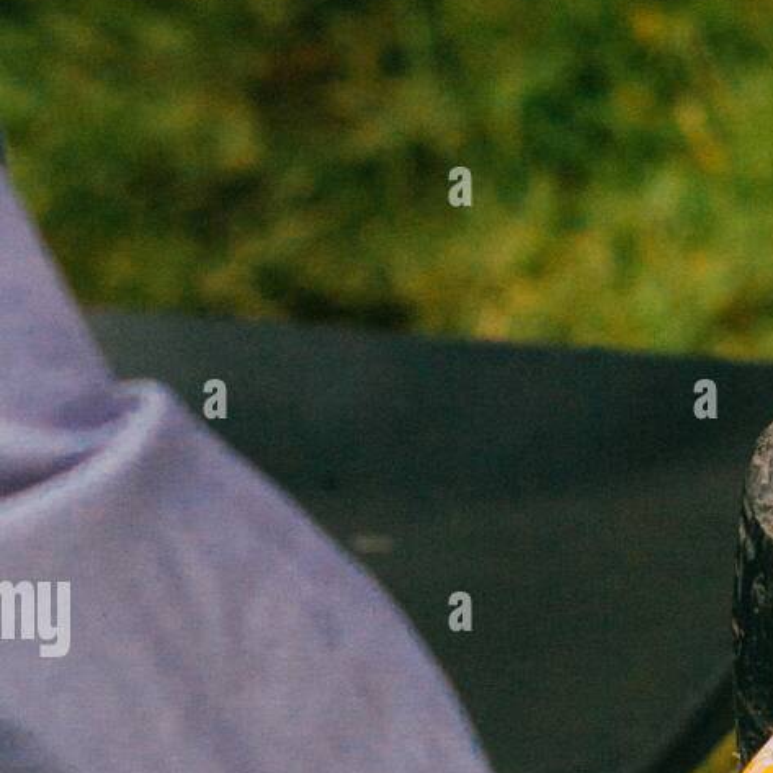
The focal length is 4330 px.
The black plastic seat at <517, 523> appears at a camera distance of 6.2 ft.
